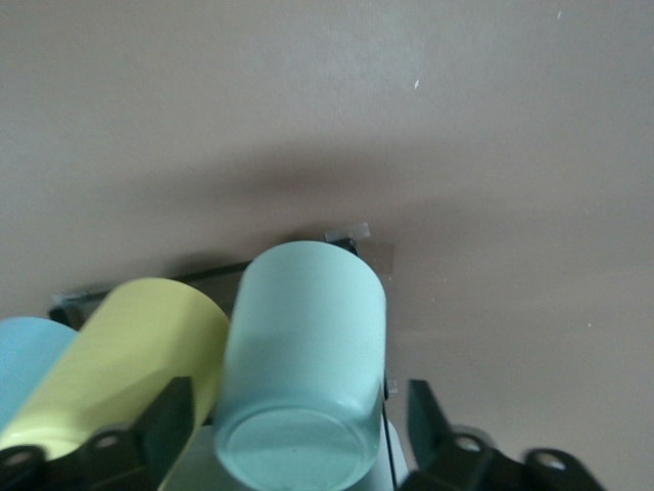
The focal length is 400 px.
What's the 3D distance the mint cup at (300,349) to pixel (297,21) in millimetres? Roughly is fine.
Around 194 millimeters
Is the yellow cup at (132,349) nearer than 380 millimeters to the camera or not? (yes/no)
Yes
What's nearer the camera in this picture, the mint cup at (300,349) or pixel (165,357)?
The mint cup at (300,349)
The blue cup at (31,357) is how far from the camera in millimetres? Roughly is fine.
Around 185 millimeters
i need the depth for pixel (578,279)
Answer in millimetres. Roughly is fine.
Around 285 millimeters
